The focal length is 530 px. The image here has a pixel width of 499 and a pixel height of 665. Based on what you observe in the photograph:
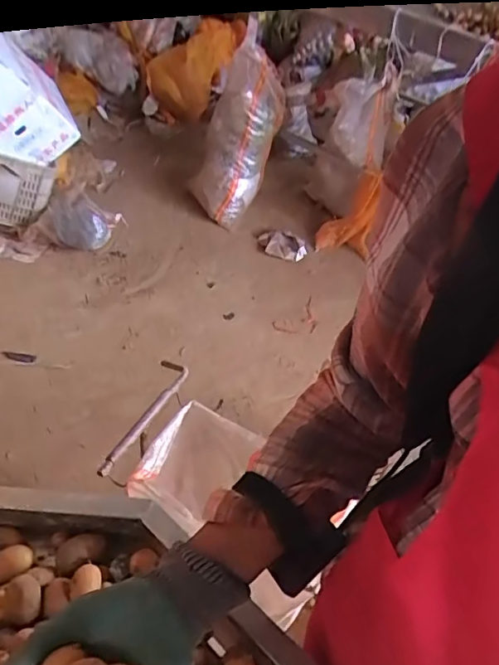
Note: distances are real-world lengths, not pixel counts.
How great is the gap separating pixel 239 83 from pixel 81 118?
0.428m

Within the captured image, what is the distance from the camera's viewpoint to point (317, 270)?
1.726 metres

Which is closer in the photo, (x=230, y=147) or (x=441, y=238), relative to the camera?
(x=441, y=238)

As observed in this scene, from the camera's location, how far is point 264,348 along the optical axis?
1.560 meters

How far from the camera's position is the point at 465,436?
0.249 m

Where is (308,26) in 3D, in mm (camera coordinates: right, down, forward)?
(248, -1280, 2220)

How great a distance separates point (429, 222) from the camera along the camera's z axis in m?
0.230

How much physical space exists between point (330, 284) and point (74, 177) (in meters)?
0.823

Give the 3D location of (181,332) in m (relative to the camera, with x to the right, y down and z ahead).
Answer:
(-0.192, 0.001, 1.486)

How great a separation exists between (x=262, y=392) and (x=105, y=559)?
963 mm

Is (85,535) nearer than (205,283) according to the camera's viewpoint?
Yes

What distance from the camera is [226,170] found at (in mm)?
1540

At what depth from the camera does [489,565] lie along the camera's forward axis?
0.227 meters

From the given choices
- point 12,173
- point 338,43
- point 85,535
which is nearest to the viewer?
point 85,535

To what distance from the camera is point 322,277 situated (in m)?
1.716

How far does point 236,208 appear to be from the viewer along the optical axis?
1628 millimetres

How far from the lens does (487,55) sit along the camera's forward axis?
1485 mm

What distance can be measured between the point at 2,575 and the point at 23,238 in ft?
3.682

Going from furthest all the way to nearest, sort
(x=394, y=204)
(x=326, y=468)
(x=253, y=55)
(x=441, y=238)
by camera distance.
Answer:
(x=253, y=55) > (x=326, y=468) > (x=394, y=204) > (x=441, y=238)

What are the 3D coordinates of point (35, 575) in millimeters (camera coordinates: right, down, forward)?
(-213, 241, 528)

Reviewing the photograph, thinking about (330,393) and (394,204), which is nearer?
(394,204)

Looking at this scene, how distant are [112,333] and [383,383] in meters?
1.226

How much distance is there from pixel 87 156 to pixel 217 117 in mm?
366
